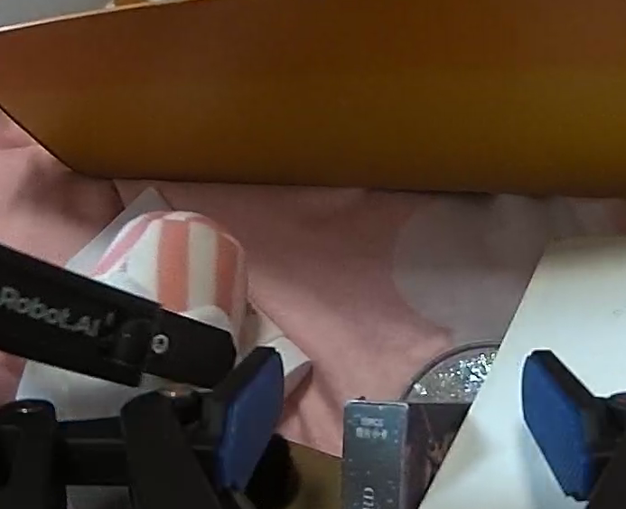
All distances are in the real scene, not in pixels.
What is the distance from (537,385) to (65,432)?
0.258ft

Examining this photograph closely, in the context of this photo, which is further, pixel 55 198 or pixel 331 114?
pixel 55 198

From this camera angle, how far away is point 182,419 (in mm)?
96

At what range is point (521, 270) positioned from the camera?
25.0 centimetres

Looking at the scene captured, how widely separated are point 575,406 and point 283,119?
171 mm

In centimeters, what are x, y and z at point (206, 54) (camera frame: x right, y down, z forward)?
(-3.6, -6.5, 21.4)

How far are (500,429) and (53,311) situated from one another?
0.387ft

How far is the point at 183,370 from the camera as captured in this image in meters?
0.186

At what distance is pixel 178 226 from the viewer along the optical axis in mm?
224

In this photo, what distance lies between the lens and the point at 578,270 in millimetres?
214

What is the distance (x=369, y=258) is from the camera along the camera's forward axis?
272 mm

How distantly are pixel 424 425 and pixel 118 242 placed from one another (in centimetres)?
11.7

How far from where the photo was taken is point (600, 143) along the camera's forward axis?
211 millimetres

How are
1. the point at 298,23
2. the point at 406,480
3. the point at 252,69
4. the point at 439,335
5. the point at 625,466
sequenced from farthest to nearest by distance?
the point at 439,335
the point at 252,69
the point at 298,23
the point at 406,480
the point at 625,466

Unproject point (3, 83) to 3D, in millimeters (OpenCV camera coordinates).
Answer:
(-133, -69, 260)

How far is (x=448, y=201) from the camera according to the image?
26.9 cm

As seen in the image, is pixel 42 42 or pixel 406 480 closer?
pixel 406 480

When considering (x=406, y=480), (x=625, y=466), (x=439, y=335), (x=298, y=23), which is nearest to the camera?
(x=625, y=466)

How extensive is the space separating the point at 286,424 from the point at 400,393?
4.6 cm

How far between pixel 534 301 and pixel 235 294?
3.93 inches

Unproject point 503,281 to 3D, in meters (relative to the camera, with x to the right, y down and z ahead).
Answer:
(0.072, 0.011, 0.251)

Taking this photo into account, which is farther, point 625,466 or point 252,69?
point 252,69

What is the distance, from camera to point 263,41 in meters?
0.202
